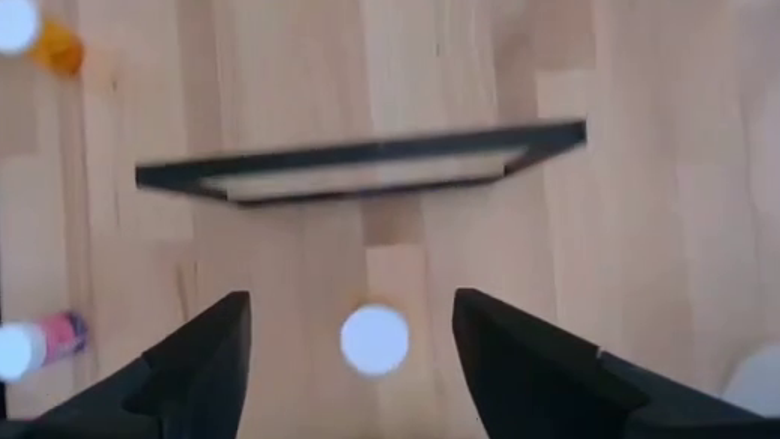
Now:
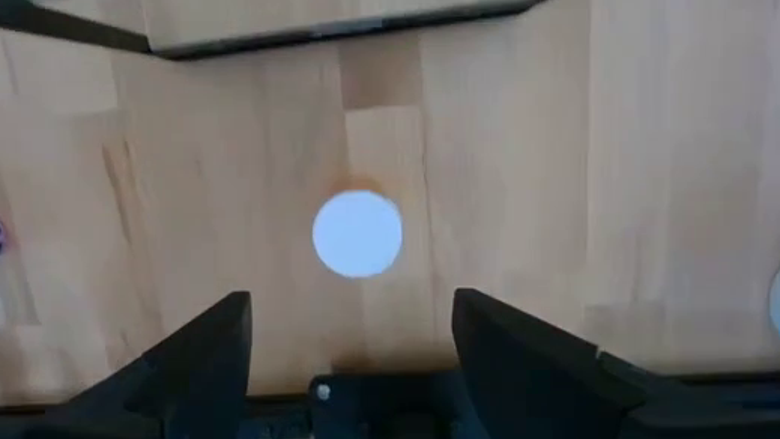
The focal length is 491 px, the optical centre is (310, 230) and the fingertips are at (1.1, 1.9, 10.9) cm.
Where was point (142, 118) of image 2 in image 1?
[210, 245]
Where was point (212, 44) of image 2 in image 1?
[270, 196]
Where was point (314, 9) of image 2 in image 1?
[345, 176]
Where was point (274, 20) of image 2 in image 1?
[316, 182]
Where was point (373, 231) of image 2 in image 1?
[386, 336]
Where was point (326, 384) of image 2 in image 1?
out of view
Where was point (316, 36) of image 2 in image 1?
[344, 194]
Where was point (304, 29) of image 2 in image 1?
[337, 189]
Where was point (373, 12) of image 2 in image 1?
[386, 179]
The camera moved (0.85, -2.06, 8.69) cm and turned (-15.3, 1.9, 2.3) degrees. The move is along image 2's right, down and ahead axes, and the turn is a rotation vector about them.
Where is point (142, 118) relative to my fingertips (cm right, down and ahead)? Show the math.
Same point in image 1: (210, 245)
Lens distortion: small
With the camera's turn undone = (210, 245) rotated by (15.3, -1.9, -2.3) degrees = (188, 116)
Parallax in x = 188 - 142 = 46 px
Pixels from centre = 188 - 310 = -122 px
Depth = (focal length · move right - pixels from centre · move ahead) / parallax = (491 · 0.85 - (-122) · 8.69) / 46 = (417.35 - (-1060.18)) / 46 = 1477.53 / 46 = 32.1 cm
Right of the camera = (x - centre x) · depth / focal length = (142 - 310) · 32.1 / 491 = -11.0 cm
Down from the camera = (y - centre y) · depth / focal length = (118 - 230) · 32.1 / 491 = -7.3 cm
Offset = (right, down, depth) - fingertips = (-11.0, -7.3, 32.1) - (1.1, 1.9, 10.9) = (-12.1, -9.2, 21.2) cm
Between the fingers? no
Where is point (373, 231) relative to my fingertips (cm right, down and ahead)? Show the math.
Same point in image 1: (386, 336)
Lens distortion: small
With the camera's turn undone = (386, 336) rotated by (15.3, -1.9, -2.3) degrees = (369, 200)
Parallax in y = 200 - 231 = -31 px
Pixels from centre = 200 - 230 = -30 px
Depth = (focal length · move down - pixels from centre · move ahead) / parallax = (491 · (-2.06) - (-30) · 8.69) / (-31) = (-1011.46 - (-260.7)) / (-31) = -750.76 / (-31) = 24.2 cm
Right of the camera = (x - centre x) · depth / focal length = (373 - 310) · 24.2 / 491 = 3.1 cm
Down from the camera = (y - centre y) · depth / focal length = (231 - 230) · 24.2 / 491 = 0.0 cm
Offset = (right, down, depth) - fingertips = (3.1, 0.0, 24.2) - (1.1, 1.9, 10.9) = (2.0, -1.9, 13.3) cm
Between the fingers? no
